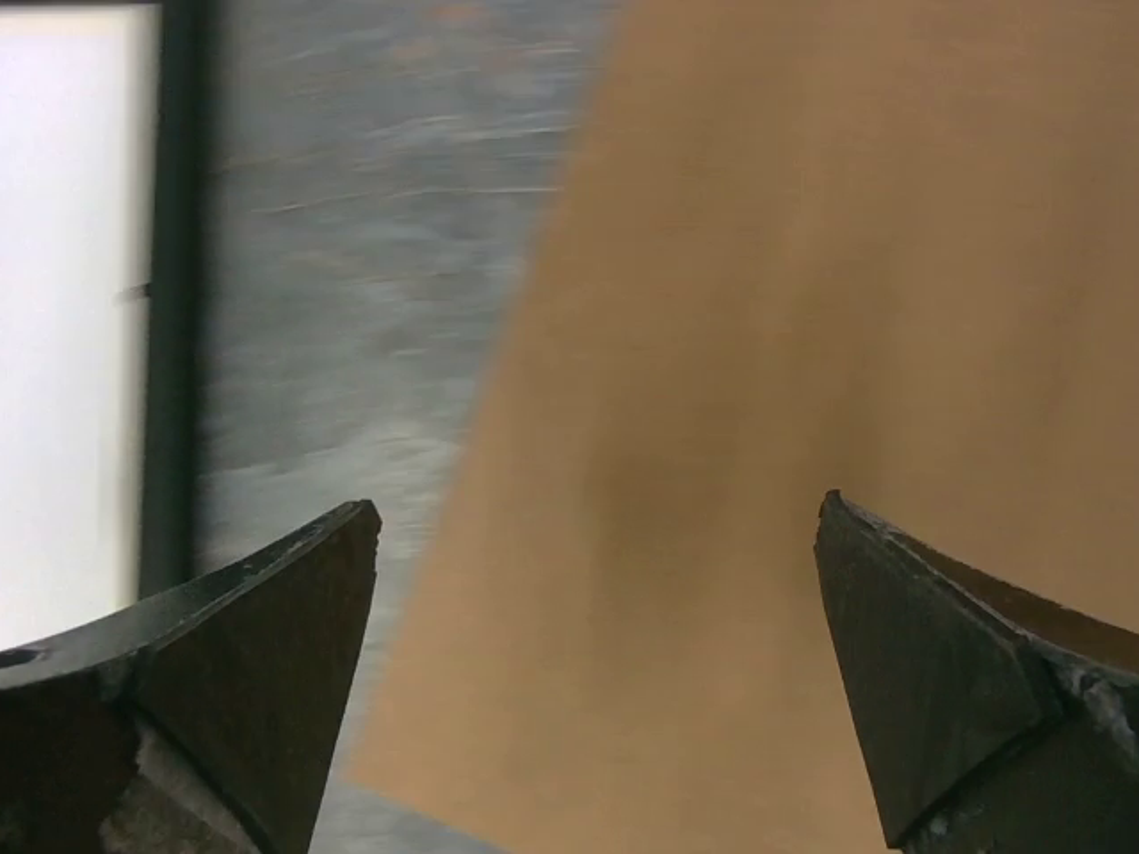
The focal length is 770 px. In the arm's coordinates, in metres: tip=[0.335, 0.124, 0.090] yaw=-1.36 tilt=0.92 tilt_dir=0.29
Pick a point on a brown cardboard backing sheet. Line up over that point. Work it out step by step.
Brown cardboard backing sheet: at (949, 258)
Spot straight below the gripper: (625, 493)
Gap right in the picture ≈ 0.093 m
Gap up in the picture ≈ 0.067 m
Picture right, in the arm's axes = (cos(yaw), sin(yaw)) = (cos(-1.36), sin(-1.36)) = (0.209, -0.978)
Picture up, in the arm's axes = (-sin(yaw), cos(yaw)) = (0.978, 0.209)
Move = gap right · picture right + gap up · picture up = 0.093 · (0.209, -0.978) + 0.067 · (0.978, 0.209) = (0.085, -0.077) m
New position = tip + move = (0.335, 0.124) + (0.085, -0.077) = (0.420, 0.047) m
Distance to move = √(0.085² + (-0.077)²) = 0.115 m
Lined up before moving (within 0.02 m)? 0.115 ≥ 0.02, so no
